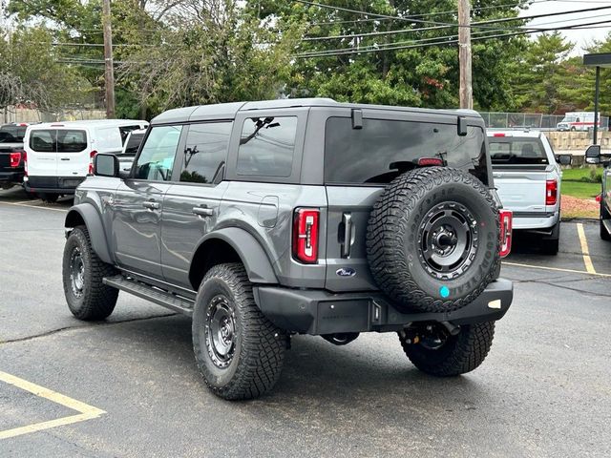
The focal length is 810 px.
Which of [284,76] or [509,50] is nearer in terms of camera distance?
[284,76]

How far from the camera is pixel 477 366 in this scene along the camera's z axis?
6047 millimetres

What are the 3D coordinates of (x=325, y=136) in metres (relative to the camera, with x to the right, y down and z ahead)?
(0.12, -0.57, 5.05)

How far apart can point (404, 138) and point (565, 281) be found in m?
5.97

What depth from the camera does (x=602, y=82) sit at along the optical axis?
52062 mm

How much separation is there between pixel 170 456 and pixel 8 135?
20726 millimetres

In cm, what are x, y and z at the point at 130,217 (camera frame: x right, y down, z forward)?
(-147, -10, 680)

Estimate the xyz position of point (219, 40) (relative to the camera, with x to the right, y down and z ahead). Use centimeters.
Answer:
(-258, -562, 2412)

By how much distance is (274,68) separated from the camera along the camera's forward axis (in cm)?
2462

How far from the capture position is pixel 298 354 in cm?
661

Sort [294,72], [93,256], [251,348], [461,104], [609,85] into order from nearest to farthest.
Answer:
[251,348] → [93,256] → [461,104] → [294,72] → [609,85]

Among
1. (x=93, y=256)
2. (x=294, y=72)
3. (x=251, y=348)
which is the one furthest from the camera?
(x=294, y=72)

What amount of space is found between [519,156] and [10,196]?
1570cm

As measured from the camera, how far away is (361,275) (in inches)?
194

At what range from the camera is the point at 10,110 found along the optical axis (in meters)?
32.6

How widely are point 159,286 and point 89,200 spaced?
1432 millimetres

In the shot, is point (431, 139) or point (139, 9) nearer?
point (431, 139)

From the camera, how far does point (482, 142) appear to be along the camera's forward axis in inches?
228

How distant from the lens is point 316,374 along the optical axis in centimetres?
604

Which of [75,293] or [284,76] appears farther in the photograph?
[284,76]

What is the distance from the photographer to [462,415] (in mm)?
5191

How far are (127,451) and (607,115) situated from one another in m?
54.3

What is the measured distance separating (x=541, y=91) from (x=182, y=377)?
201ft
